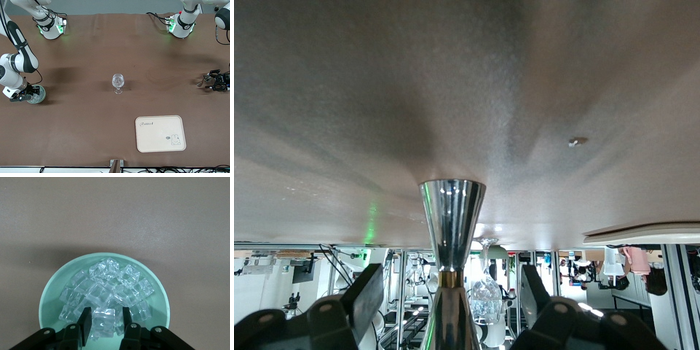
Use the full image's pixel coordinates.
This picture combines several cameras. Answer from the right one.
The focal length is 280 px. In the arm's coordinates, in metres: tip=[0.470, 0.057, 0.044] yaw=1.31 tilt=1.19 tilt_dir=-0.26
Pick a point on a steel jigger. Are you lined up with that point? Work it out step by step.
Steel jigger: pixel (451, 216)
Where the gripper would land, going straight down: (451, 191)
Gap right in the picture ≈ 0.001 m
Gap up in the picture ≈ 0.019 m (as if seen from straight overhead; perspective puts the point's pixel below the landing spot)
Picture right, in the arm's axes = (cos(yaw), sin(yaw)) = (cos(1.31), sin(1.31)) = (0.258, 0.966)
Picture up, in the arm's axes = (-sin(yaw), cos(yaw)) = (-0.966, 0.258)
Move = gap right * picture right + gap up * picture up = 0.001 * (0.258, 0.966) + 0.019 * (-0.966, 0.258) = (-0.018, 0.006) m
New position = tip + move = (0.470, 0.057) + (-0.018, 0.006) = (0.452, 0.063) m
Distance to move = sqrt((-0.018)^2 + 0.006^2) = 0.019 m
Lined up (within 0.02 m)? 0.019 < 0.02, so yes
